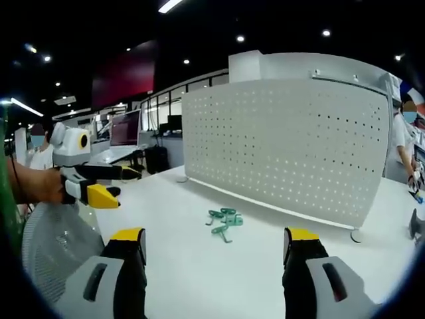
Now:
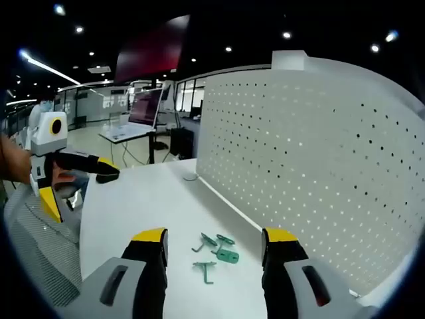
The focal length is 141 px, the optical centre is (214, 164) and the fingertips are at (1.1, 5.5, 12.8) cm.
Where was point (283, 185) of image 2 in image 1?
[263, 169]
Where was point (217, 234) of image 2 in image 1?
[221, 208]
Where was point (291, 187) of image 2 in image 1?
[269, 169]
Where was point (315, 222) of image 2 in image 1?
[295, 189]
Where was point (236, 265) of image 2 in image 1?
[242, 226]
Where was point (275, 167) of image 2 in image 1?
[251, 155]
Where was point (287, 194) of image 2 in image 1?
[267, 175]
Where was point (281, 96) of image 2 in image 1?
[244, 101]
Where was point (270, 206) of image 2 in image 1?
[258, 187]
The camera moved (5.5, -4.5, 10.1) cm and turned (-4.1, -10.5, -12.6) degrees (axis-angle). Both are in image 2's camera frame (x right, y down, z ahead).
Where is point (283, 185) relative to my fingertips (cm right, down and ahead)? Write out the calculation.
Match in image 1: (263, 169)
Lens distortion: too large to triangulate
Estimated depth: about 25.7 cm
Right of the camera: about 13.9 cm
Down from the camera: about 4.3 cm
Offset = (right, down, depth) - fingertips = (13.9, 4.3, 25.7) - (1.1, 5.5, 12.8) = (12.8, -1.2, 12.9) cm
Between the fingers? no
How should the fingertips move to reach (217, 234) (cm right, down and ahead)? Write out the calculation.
Match in image 1: (221, 208)
Lens distortion: too large to triangulate
Estimated depth: about 27.6 cm
Right of the camera: about 0.6 cm
Down from the camera: about 15.0 cm
Offset = (right, down, depth) - fingertips = (0.6, 15.0, 27.6) - (1.1, 5.5, 12.8) = (-0.5, 9.5, 14.8) cm
Between the fingers? no
